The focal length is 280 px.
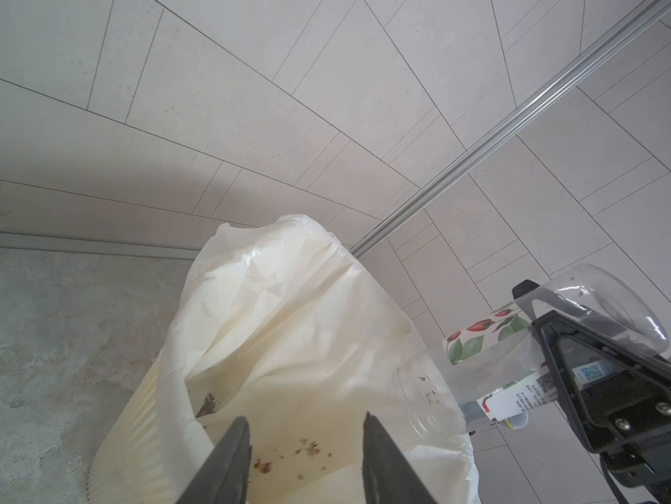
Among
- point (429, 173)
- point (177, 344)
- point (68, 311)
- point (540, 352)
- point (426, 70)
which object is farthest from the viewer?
point (429, 173)

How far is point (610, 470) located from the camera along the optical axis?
237mm

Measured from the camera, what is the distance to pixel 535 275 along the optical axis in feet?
2.25

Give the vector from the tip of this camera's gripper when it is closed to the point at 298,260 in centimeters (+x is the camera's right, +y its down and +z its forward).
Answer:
(-2.9, -4.6, 18.3)

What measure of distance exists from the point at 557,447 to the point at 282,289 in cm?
73.5

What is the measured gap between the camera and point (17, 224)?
0.35m

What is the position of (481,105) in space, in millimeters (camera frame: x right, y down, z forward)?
(291, -278, 620)

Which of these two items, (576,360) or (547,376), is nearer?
(576,360)

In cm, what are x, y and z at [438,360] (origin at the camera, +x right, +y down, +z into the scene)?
(10.9, 11.1, 31.2)

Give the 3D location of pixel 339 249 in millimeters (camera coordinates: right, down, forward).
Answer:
(2, -2, 303)

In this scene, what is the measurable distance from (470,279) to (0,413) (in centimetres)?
85.3

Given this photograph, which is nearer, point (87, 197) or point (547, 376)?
point (547, 376)

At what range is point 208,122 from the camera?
1.243ft

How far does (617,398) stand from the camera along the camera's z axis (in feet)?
0.71

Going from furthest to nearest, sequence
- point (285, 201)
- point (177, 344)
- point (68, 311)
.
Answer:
1. point (285, 201)
2. point (68, 311)
3. point (177, 344)

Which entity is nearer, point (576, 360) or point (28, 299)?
point (576, 360)

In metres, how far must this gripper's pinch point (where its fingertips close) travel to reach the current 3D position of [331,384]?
0.25

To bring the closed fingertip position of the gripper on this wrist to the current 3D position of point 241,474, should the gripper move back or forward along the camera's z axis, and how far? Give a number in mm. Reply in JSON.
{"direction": "back", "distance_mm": 18}

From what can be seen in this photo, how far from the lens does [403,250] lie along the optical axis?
86.1cm

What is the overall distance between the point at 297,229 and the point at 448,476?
231 mm

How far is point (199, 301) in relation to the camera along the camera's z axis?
0.501 feet

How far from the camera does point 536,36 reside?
52.9 centimetres

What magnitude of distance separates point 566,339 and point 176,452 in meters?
0.28

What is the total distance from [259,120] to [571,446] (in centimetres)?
85.2

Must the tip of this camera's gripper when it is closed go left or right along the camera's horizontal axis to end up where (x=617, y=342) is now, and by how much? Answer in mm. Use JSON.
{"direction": "right", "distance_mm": 205}

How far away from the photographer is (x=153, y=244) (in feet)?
1.58

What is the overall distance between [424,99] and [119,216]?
54.9 centimetres
